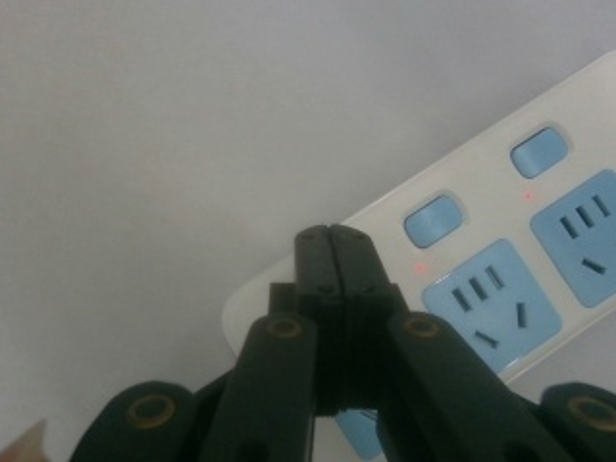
Operator: Which would leave more of the scene visible when the robot holds it up to its camera, the socket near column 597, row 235 or the blue switch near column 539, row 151?
Robot: the blue switch
Operator: False or true: the socket is not larger than the blue switch in real life?
Robot: false
Operator: After applying np.flipud to the image, which would appear lower, the power strip or the blue switch?
Robot: the blue switch
